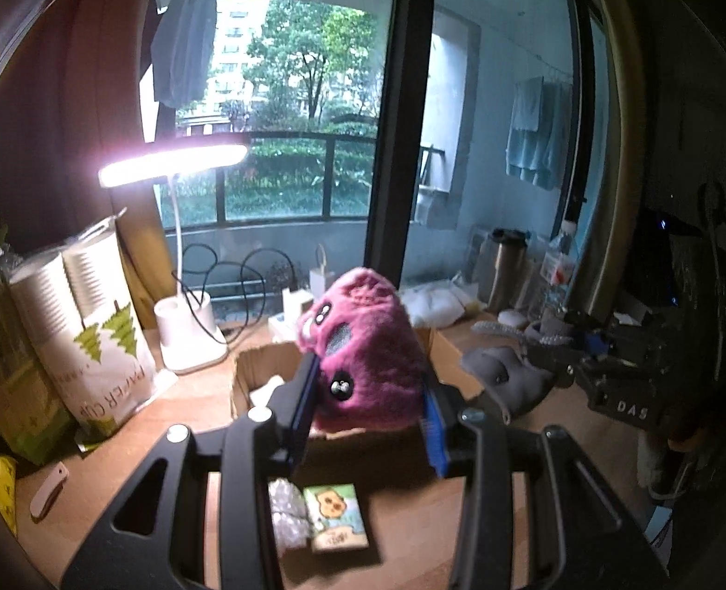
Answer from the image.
range the spot at pixel x=461, y=495 to the spot at pixel x=164, y=298 (centimetres) = 48.2
distance the spot at pixel x=416, y=157 to the spot at pixel x=156, y=289 (centimetres) = 54.3
the spot at pixel x=556, y=249 depth from viewpoint (centimetres) = 45.0
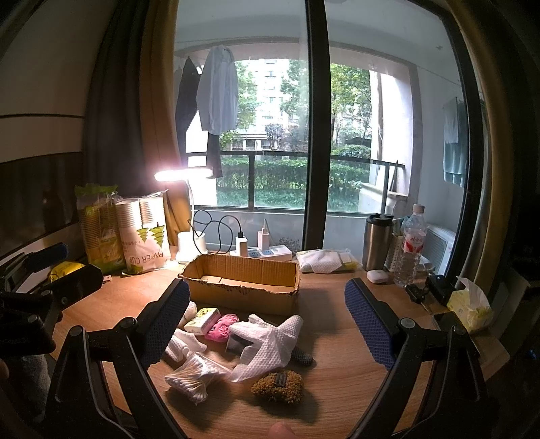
range the spot at pixel x=239, y=234 to the spot at pixel x=244, y=368 (centimetres) = 41.7
distance the spot at pixel x=304, y=101 to the spot at pixel x=273, y=42 (centimetres) = 31.4
the spot at pixel x=273, y=42 depth from viewpoint (centimetres) = 63.0
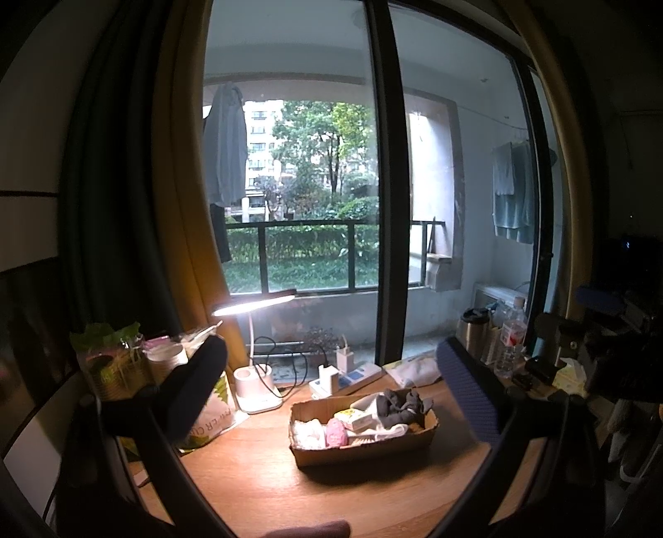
range the spot at pixel x=402, y=195 to the spot at pixel x=391, y=423 (centimetres) = 57.5
distance the spot at pixel x=166, y=177 to the spot at pixel x=281, y=171 (centimetres) = 37.3
the spot at pixel x=161, y=82 depth from viewpoint (centimetres) = 32.1
